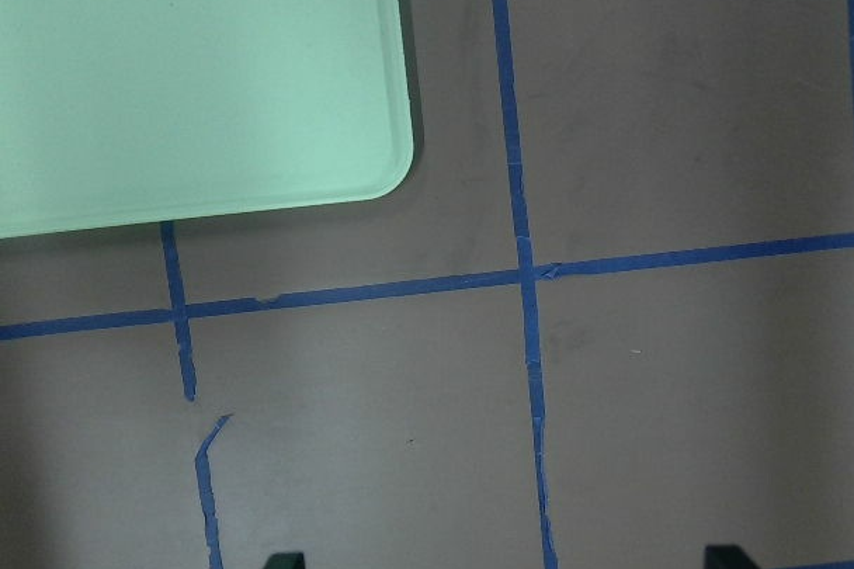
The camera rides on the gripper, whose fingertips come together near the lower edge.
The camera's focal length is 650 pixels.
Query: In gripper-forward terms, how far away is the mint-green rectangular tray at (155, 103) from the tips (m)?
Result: 0.29
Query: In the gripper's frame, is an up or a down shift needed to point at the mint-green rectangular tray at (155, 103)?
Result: up
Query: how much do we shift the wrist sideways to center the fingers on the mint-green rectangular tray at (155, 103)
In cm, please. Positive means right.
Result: -21
